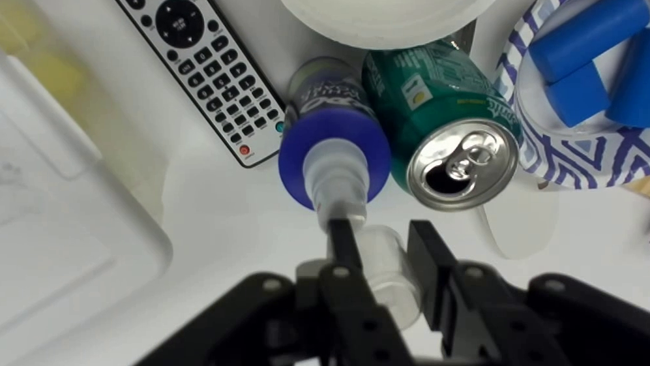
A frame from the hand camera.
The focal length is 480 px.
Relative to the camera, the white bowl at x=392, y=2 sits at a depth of 0.286 m.
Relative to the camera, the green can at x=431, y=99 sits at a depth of 0.233 m.
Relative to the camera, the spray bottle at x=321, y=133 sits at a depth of 0.210 m.
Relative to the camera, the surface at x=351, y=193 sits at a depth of 0.181 m.
